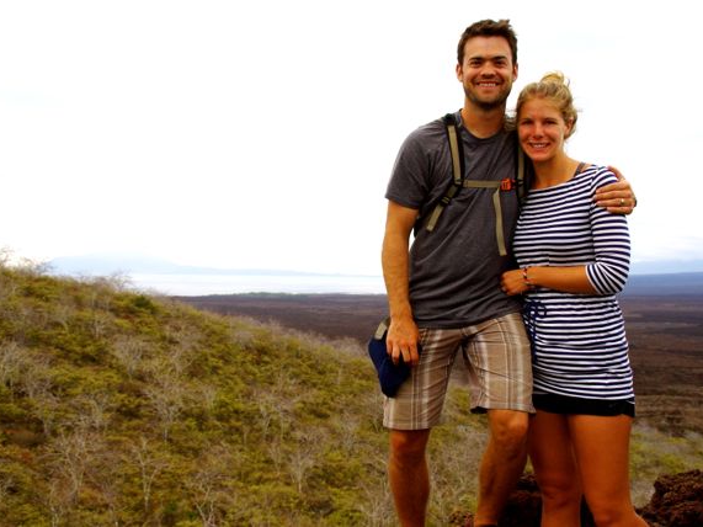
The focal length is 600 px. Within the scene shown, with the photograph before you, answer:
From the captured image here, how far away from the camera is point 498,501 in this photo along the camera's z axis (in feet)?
8.71

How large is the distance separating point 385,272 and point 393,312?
180 millimetres

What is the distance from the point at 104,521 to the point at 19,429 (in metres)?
2.06

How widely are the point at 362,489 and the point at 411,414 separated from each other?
539cm

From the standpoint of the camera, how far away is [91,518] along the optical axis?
5.43m

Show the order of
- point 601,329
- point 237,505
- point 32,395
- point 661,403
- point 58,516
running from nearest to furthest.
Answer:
point 601,329
point 58,516
point 237,505
point 32,395
point 661,403

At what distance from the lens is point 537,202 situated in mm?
2455

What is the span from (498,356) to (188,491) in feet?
16.3

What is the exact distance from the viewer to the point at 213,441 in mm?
7951

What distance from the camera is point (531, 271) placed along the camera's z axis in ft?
7.82

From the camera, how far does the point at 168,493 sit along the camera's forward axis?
20.4 feet

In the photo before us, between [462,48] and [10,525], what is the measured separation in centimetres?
528

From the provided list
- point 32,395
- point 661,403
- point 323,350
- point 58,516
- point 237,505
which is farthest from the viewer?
point 661,403

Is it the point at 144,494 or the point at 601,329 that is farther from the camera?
the point at 144,494

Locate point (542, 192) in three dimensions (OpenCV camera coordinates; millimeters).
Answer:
(783, -290, 2445)

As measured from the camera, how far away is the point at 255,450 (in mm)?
8120

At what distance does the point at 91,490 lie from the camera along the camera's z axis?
5.96 meters

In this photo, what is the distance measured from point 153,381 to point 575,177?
319 inches

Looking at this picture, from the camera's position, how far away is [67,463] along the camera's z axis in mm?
6197

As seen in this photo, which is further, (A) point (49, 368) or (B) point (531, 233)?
(A) point (49, 368)

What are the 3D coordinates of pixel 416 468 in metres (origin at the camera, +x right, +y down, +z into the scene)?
(0.30, 0.95, 2.77)

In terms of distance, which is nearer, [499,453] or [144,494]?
[499,453]

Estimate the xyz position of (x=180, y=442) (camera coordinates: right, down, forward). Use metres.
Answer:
(-2.16, 2.27, 7.62)
